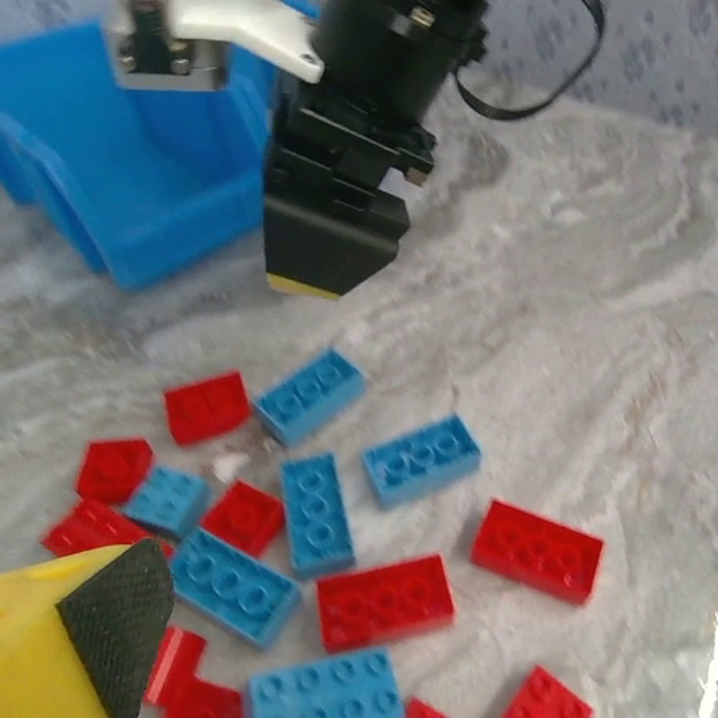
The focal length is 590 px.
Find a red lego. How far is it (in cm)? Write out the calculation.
Position in the image: (531, 549)
Edges: (478, 530), (594, 574)
Size in pixels = sqrt((594 - 478)^2 + (574 - 530)^2) = 124 px
Physical size ≈ 6.3 cm
Distance from the camera = focal length * physical size / size in pixels = 590 * 6.3 / 124 = 30.0 cm
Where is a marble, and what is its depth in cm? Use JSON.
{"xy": [588, 292], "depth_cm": 47.0}
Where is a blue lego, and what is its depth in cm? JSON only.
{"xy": [219, 579], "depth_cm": 28.8}
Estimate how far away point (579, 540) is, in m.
0.309
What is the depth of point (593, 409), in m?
0.394
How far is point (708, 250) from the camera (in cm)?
51.2
